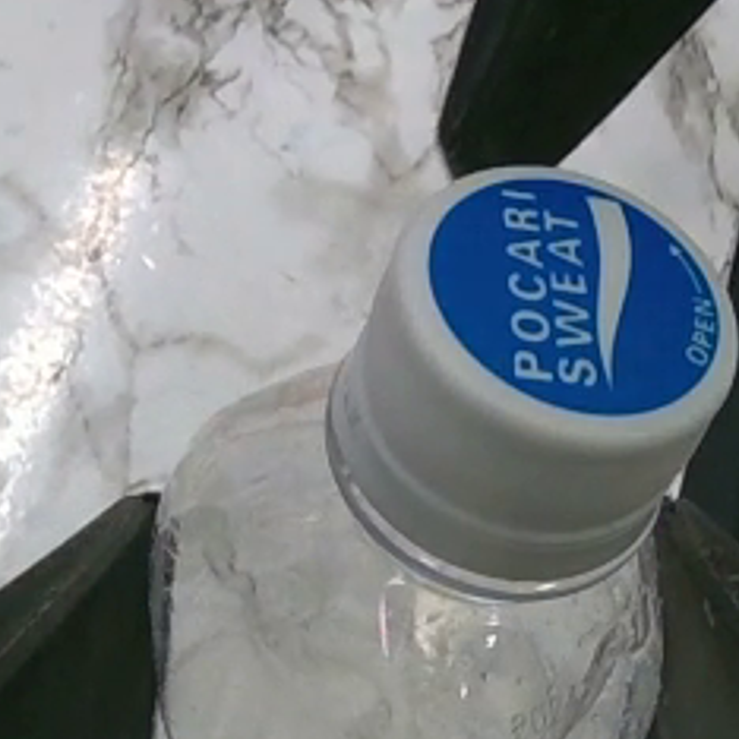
I'm curious how wide the cap @ (535, 374) is. Roughly is fine.

3 cm.

How far away does the cap @ (535, 374) sit from the point where this was shot? Roughly is fine.

9 cm.

